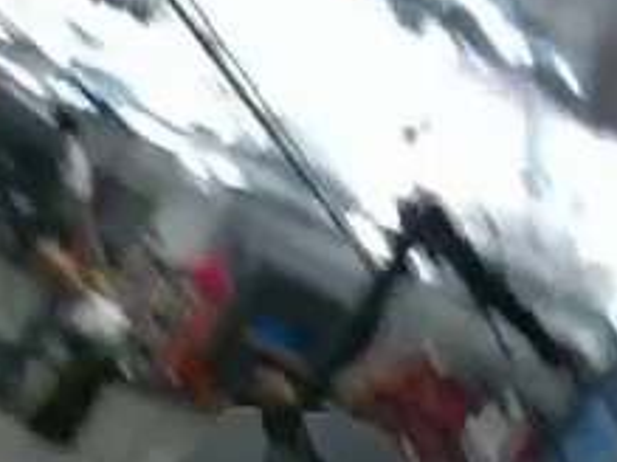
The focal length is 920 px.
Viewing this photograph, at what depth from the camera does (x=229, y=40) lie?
13.304 feet

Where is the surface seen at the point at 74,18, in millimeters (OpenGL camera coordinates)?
(-1053, 947, -4043)

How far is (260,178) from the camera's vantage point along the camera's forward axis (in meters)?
4.28

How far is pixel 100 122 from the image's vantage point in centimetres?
415.7

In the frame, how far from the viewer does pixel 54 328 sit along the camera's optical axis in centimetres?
409.8

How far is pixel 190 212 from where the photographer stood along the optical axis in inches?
166.75

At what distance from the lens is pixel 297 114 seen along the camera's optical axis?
413.1 centimetres

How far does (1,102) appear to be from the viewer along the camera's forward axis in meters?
4.04

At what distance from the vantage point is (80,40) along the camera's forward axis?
4067 millimetres

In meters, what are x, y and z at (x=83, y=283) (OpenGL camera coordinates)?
(-1.042, -0.240, -4.100)

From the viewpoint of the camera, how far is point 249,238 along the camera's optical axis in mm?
4259
